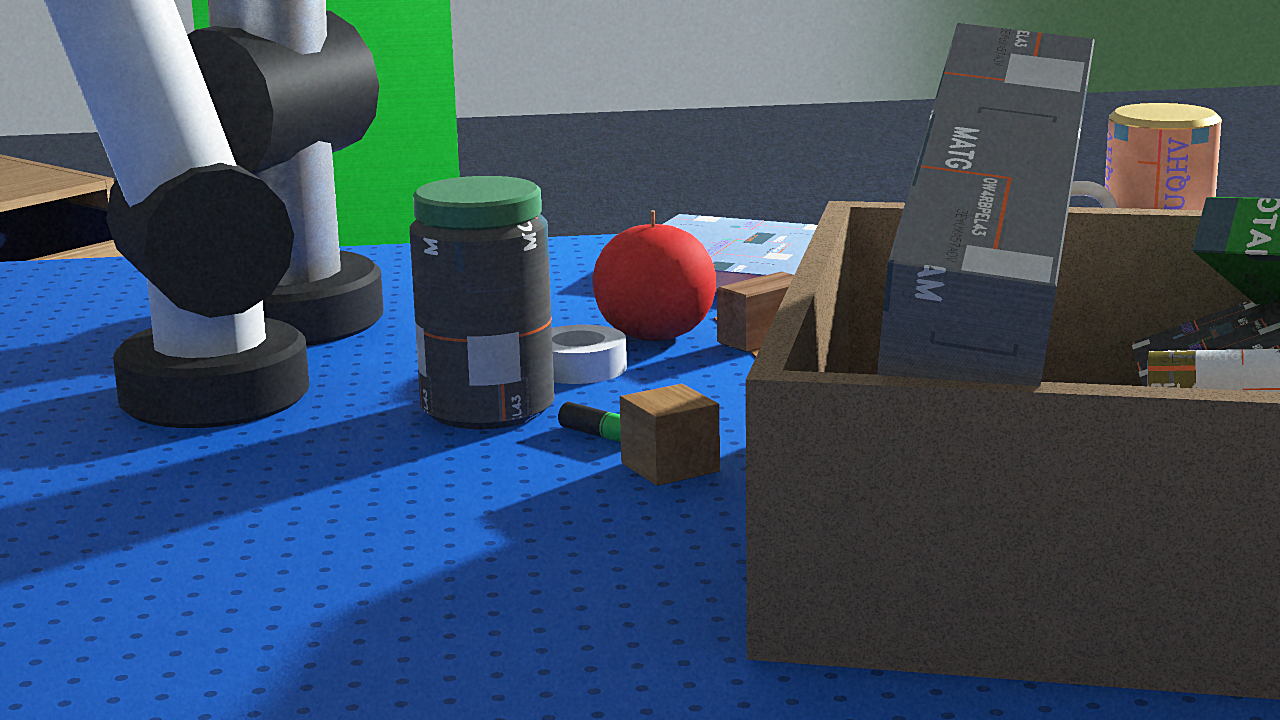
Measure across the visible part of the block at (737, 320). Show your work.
Actual size ~ 4.6 cm
Endpoints: (726, 345), (758, 277)
Size in the image = sqrt((758 - 726)**2 + (345 - 277)**2) = 75 px
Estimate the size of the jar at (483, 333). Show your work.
Actual size ~ 13.9 cm
Endpoints: (476, 176), (488, 428)
Size in the image = sqrt((488 - 476)**2 + (428 - 176)**2) = 252 px
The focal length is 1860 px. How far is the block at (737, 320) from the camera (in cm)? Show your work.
Depth = focal length * actual size / size in the image = 1860 * 4.6 / 75 = 114.1 cm
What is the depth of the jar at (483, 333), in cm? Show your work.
Depth = focal length * actual size / size in the image = 1860 * 13.9 / 252 = 102.6 cm
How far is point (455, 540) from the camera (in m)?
0.877
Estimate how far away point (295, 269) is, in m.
1.179
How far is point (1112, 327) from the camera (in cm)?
97.2
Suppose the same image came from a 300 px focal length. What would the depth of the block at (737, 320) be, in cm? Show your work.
Depth = focal length * actual size / size in the image = 300 * 4.6 / 75 = 18.4 cm
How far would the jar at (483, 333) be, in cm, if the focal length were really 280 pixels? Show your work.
Depth = focal length * actual size / size in the image = 280 * 13.9 / 252 = 15.4 cm
